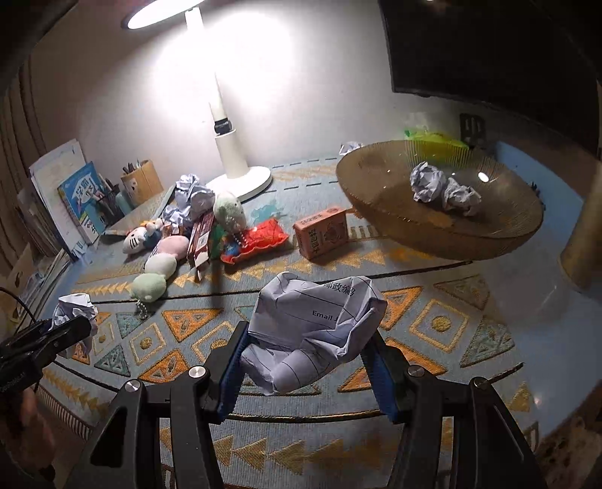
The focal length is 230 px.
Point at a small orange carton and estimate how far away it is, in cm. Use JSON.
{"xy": [323, 231], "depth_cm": 24.5}
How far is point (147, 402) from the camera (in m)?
0.059
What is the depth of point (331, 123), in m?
0.435
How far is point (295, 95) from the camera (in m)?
0.391
